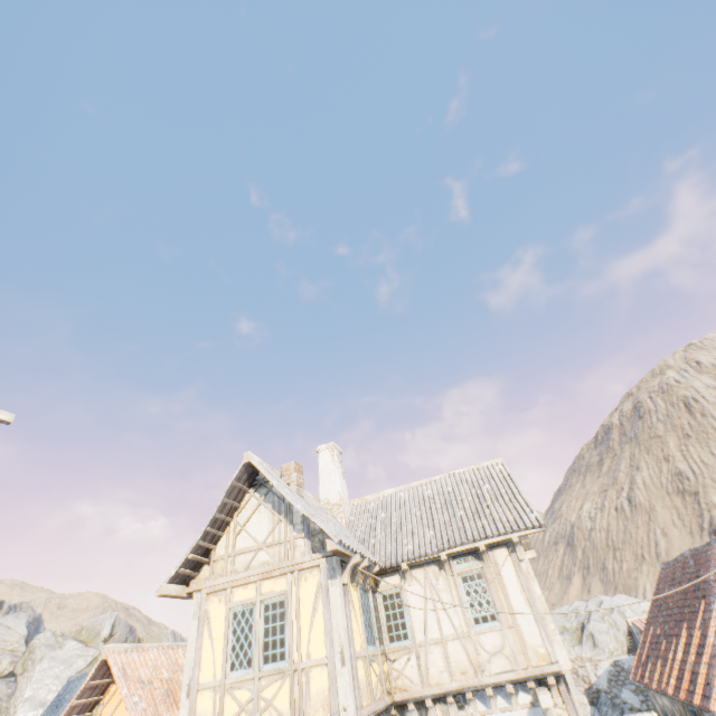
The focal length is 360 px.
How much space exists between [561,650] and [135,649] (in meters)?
12.1

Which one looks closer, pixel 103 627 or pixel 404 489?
pixel 404 489

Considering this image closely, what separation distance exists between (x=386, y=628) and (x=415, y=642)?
886 mm

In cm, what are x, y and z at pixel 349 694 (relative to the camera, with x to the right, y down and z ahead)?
(-17, 688, 733)

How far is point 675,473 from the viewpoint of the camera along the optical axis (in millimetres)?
54062

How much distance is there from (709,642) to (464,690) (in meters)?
6.06

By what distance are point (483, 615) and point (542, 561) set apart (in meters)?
77.4

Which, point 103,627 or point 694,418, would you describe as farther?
point 694,418

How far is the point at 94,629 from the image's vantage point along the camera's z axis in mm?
34250

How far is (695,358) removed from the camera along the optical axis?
73.8 meters

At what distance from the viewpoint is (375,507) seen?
45.9ft

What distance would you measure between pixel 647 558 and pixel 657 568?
7.72ft

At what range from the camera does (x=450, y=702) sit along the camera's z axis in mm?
9211

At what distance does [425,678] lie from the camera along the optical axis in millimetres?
9383

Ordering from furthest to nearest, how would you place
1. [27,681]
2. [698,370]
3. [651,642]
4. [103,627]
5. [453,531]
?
[698,370]
[103,627]
[27,681]
[651,642]
[453,531]

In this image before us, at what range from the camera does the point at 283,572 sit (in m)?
9.08

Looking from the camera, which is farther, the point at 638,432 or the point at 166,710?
the point at 638,432

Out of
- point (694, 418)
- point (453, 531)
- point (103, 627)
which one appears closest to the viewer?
point (453, 531)

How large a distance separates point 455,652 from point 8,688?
4115cm

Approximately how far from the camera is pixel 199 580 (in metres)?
9.70

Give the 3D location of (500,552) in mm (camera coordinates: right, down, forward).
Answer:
(4174, 5680, 10477)

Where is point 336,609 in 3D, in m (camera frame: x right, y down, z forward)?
(-0.50, 5.81, 8.28)

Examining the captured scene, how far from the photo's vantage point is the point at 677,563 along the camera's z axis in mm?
12859
